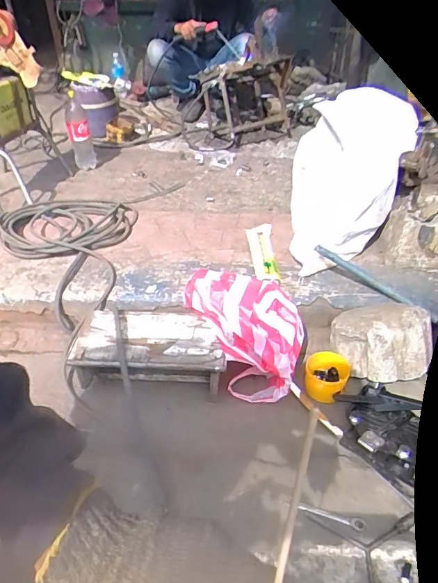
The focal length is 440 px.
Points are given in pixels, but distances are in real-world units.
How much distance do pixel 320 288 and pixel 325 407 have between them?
14.64 inches

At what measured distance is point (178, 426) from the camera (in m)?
1.18

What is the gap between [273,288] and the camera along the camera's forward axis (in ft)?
4.01

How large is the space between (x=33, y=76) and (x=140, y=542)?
1.78 metres

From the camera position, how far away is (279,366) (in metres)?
1.12

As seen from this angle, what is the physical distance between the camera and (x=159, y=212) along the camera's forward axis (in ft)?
5.72

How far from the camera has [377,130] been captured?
131.2cm

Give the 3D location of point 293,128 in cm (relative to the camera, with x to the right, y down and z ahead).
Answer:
(42.8, -93.4, 253.9)

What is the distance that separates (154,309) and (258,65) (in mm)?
1430

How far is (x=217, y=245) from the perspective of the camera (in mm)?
1528

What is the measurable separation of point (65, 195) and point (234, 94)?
1.18 metres

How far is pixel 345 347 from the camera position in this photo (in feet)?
4.17

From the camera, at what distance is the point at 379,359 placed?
3.876 ft

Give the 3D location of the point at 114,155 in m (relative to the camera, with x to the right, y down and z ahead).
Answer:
(-0.517, -0.671, 2.190)

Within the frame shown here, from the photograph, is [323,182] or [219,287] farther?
[323,182]

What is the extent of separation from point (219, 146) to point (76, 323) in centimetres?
140.4

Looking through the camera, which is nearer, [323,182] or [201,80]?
[323,182]

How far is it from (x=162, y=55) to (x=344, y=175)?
4.907 ft

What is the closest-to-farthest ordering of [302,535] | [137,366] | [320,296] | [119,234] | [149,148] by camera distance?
1. [302,535]
2. [137,366]
3. [320,296]
4. [119,234]
5. [149,148]

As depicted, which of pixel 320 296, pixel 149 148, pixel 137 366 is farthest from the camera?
pixel 149 148

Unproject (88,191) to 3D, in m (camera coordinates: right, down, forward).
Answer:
(-0.569, -0.439, 1.936)

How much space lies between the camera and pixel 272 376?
4.035ft

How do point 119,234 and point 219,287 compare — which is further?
point 119,234
